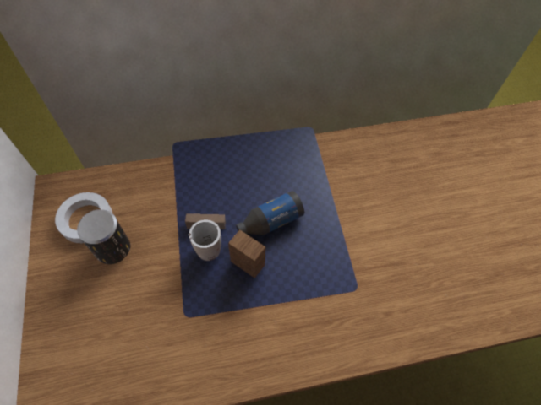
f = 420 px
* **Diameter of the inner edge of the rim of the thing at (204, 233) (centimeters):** 5.3
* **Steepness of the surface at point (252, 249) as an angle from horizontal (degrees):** 0
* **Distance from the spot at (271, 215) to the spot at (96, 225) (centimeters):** 34.3
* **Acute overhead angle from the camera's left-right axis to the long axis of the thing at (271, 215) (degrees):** 29
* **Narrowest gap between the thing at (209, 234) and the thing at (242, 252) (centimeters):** 2.3
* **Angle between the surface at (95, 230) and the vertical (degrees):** 90
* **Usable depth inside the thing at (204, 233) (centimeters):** 7.5
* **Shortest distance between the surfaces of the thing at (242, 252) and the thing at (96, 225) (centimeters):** 21.5
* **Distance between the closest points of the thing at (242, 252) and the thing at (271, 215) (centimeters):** 1.5
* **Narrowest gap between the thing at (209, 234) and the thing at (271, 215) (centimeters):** 4.2
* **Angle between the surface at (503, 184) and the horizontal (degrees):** 0
